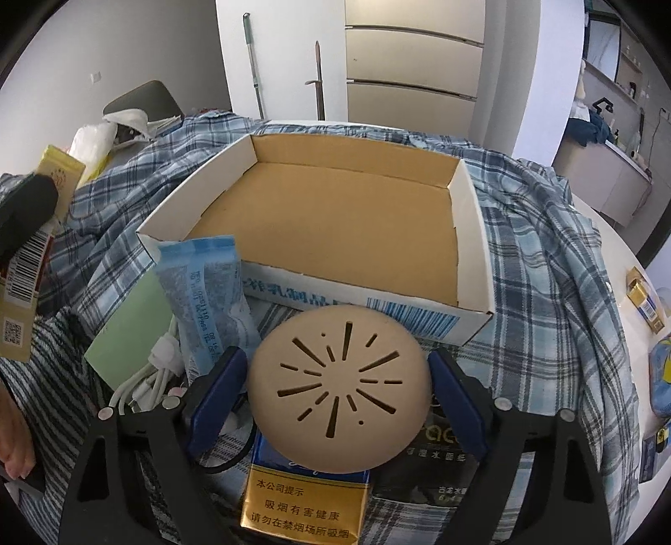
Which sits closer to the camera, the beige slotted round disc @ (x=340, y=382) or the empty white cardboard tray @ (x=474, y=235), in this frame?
Should be the beige slotted round disc.
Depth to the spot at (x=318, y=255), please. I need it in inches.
7.4 inches or so.
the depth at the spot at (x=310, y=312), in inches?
About 4.9 inches.
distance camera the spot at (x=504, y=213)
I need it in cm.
That's 22.9 centimetres.
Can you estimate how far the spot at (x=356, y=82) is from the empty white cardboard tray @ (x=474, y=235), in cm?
~99.7 centimetres
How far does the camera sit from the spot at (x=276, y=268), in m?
Roughly 0.129 metres.
